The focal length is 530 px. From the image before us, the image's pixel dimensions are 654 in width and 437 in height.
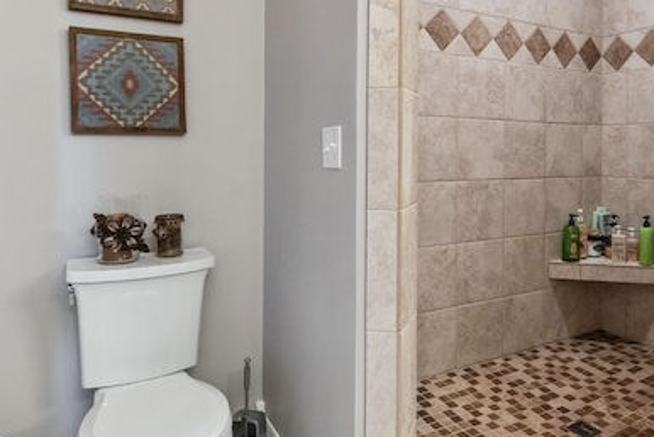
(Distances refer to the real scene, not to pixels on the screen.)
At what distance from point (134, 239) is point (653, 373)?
8.36 ft

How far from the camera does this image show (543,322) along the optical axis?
9.87ft

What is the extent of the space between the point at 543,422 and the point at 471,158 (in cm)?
131

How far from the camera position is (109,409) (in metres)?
1.74

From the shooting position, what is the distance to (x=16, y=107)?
190 cm

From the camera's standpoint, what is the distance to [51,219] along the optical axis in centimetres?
197

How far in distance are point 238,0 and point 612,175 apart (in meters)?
2.36

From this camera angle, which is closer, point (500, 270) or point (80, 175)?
point (80, 175)

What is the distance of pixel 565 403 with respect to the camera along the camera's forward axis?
2.34 m

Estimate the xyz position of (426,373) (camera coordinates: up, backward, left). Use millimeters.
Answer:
(-795, -2727, -523)

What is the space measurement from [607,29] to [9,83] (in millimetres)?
3049

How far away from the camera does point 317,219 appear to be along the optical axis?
1.69 metres

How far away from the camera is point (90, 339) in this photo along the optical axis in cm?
183

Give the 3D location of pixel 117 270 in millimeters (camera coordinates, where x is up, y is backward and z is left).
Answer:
(-158, -1824, 653)

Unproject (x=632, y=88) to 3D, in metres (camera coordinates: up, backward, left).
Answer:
(0.77, -2.85, -1.82)

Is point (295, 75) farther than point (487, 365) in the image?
No

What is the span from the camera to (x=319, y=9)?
1.62 metres

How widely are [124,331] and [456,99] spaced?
1.83 m

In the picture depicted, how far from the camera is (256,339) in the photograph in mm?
2284

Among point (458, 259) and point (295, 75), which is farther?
point (458, 259)

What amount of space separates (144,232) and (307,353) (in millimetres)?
774
